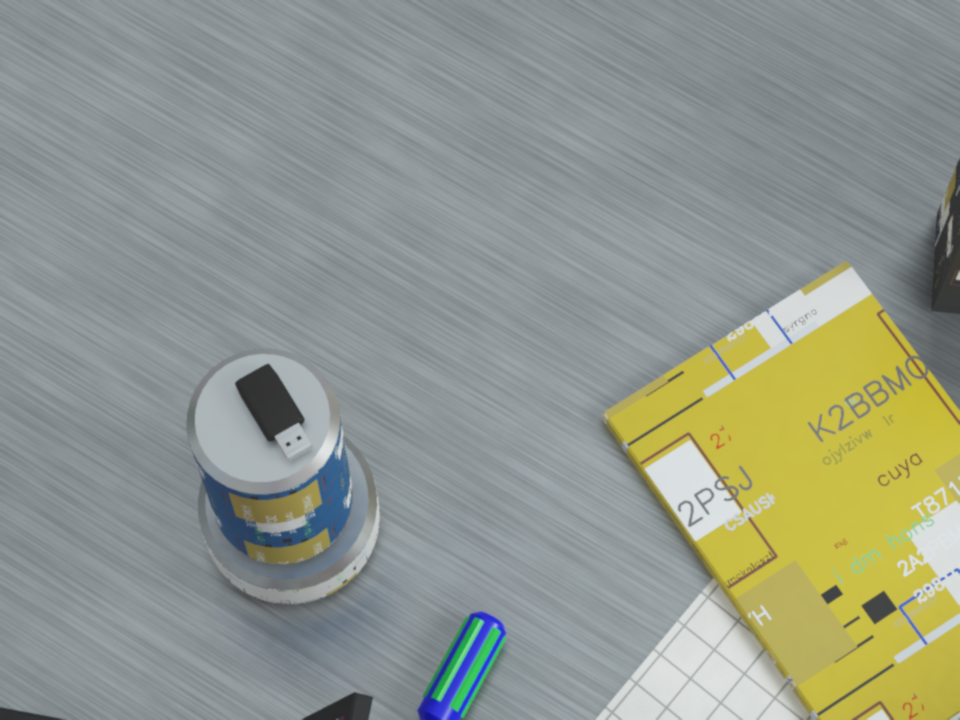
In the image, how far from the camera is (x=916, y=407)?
1308 millimetres

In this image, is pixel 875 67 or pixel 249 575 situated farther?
pixel 875 67

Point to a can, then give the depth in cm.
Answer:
(257,470), 114.6 cm

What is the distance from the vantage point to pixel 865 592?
4.191 feet

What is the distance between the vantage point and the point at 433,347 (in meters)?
1.331

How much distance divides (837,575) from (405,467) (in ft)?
0.704

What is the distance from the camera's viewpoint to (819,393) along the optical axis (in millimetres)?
1311

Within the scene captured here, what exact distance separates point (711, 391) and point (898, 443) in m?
0.094

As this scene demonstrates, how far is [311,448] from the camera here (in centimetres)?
114.6

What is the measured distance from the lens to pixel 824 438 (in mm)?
1303

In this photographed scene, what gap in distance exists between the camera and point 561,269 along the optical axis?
134.4 centimetres

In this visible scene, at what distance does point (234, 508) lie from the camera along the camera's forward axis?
1.178m

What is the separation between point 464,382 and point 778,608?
19.0 centimetres

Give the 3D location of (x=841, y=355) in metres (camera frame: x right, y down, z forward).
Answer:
(0.177, -0.002, 1.317)

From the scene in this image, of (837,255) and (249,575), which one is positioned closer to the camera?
(249,575)

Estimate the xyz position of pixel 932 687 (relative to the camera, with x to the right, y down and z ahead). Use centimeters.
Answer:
(21.2, 15.4, 126.2)

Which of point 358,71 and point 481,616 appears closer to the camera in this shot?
point 481,616

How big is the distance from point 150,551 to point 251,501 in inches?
6.08
